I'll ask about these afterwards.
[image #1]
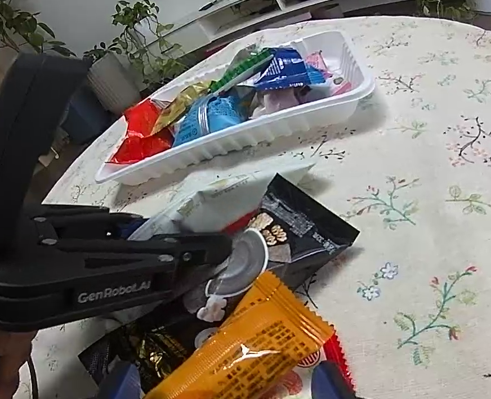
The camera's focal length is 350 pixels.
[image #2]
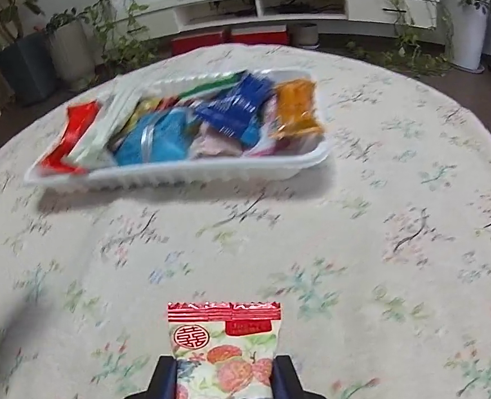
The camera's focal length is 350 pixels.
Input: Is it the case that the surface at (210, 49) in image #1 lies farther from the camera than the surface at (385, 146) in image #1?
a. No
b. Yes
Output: b.
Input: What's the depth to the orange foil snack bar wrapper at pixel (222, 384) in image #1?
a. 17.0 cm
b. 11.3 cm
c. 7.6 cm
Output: b.
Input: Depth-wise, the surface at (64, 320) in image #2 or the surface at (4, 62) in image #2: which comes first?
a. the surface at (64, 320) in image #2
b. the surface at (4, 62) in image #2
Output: a.
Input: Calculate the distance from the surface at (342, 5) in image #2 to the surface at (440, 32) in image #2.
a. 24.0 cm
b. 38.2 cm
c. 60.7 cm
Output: c.
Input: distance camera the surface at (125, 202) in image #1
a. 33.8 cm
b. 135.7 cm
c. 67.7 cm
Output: a.
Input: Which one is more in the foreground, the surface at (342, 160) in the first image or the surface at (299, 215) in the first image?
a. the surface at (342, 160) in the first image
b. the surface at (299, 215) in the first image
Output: b.
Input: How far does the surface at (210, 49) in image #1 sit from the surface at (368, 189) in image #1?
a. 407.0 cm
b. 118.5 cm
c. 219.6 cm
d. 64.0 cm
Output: c.
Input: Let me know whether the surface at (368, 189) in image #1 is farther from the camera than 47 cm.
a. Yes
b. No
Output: b.
